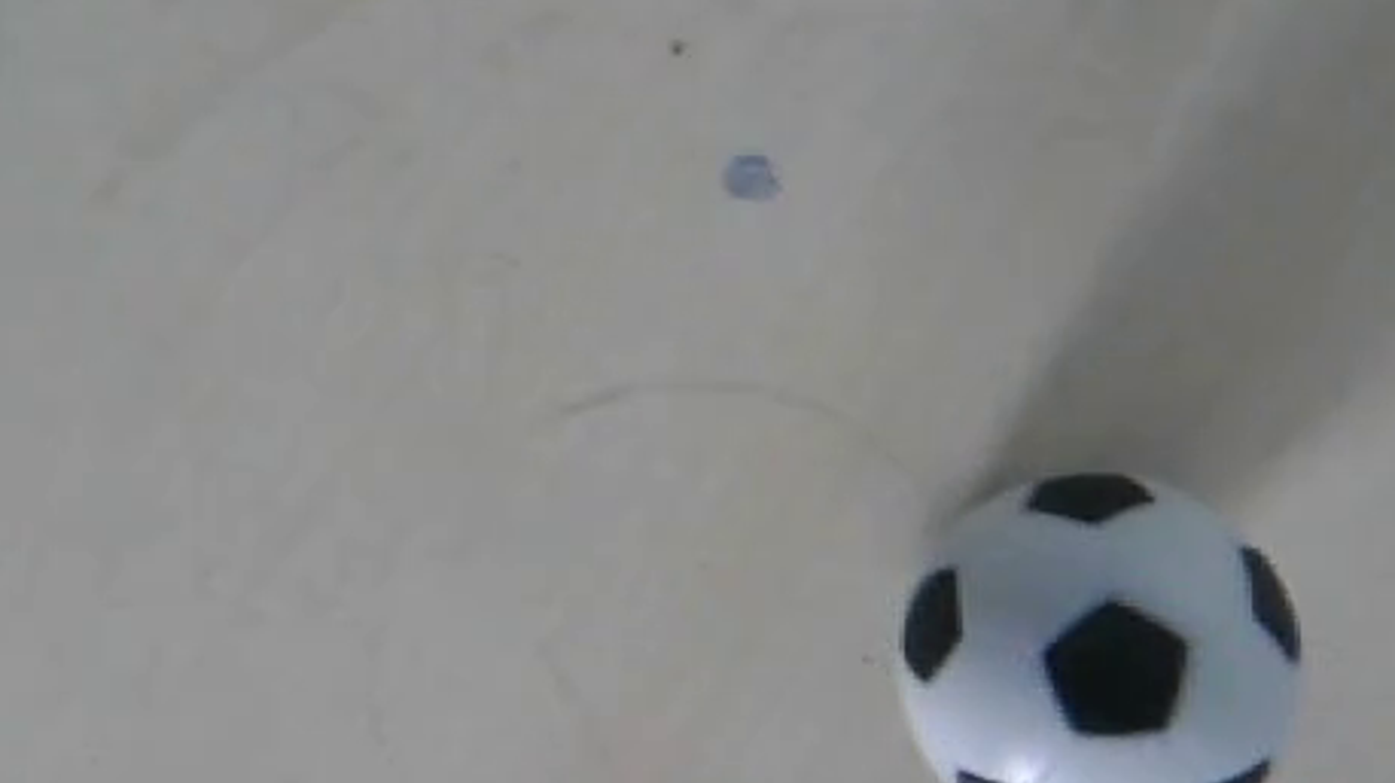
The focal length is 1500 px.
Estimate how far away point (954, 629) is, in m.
0.13
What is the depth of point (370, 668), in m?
0.14
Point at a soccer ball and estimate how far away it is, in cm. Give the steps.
Pixel: (1101, 665)
Edges: (937, 565), (1269, 769)
Apparent size = √((1269 − 937)² + (769 − 565)²) = 390 px
Real size ≈ 3.2 cm
Distance = focal length × real size ÷ apparent size = 1500 × 3.2 ÷ 390 = 12.3 cm
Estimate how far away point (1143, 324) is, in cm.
14.6
